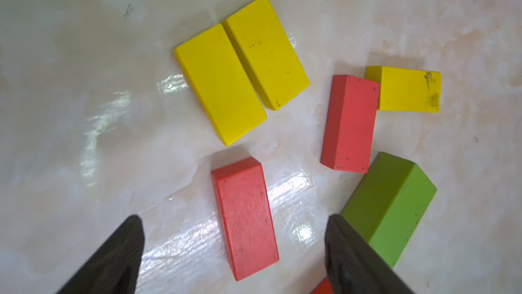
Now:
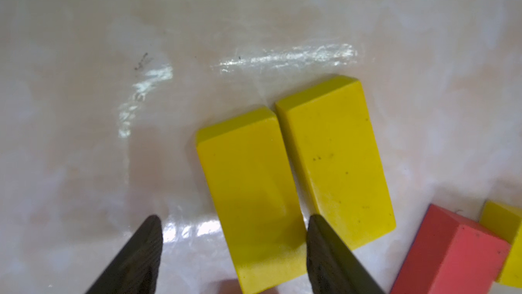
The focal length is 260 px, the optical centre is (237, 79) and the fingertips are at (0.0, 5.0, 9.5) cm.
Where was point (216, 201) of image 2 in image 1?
[194, 83]
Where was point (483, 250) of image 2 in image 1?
[365, 88]
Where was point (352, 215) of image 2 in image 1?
[280, 79]
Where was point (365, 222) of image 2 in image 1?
[290, 82]
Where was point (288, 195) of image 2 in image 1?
[238, 71]
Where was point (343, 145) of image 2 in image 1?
[265, 35]
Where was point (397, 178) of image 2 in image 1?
[309, 61]
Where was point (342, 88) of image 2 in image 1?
[256, 0]
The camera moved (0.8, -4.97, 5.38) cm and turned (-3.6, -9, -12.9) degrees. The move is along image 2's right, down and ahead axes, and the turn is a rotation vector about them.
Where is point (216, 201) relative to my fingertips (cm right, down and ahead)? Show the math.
Match in image 1: (194, 83)
Lens distortion: small
Corrected for the turn = (194, 83) rotated by (3.6, 9, 12.9) degrees = (237, 62)
Shift in y = 62 - 201 = -139 px
Pixels from centre = 62 - 79 = -17 px
Depth = (focal length × move down - pixels from centre × move ahead) / shift = (260 × (-4.97) - (-17) × 5.38) / (-139) = (-1292.2 - (-91.46)) / (-139) = -1200.74 / (-139) = 8.6 cm
Right of the camera ≈ -0.7 cm
Down from the camera ≈ 3.8 cm
Offset = (right, down, depth) - fingertips = (-0.7, 3.8, 8.6) - (0.0, 5.0, 9.5) = (-0.7, -1.2, -0.9) cm
Between the fingers? maybe
